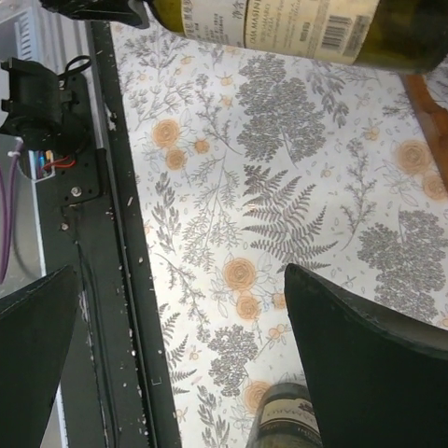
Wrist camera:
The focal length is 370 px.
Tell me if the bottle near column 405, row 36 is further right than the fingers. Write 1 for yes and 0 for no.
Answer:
1
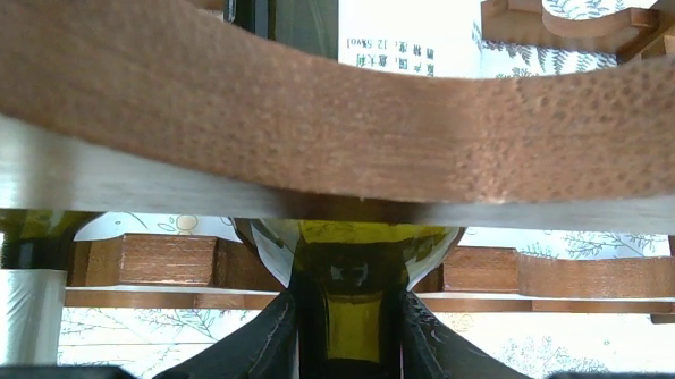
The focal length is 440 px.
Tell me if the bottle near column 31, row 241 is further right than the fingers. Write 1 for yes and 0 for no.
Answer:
0
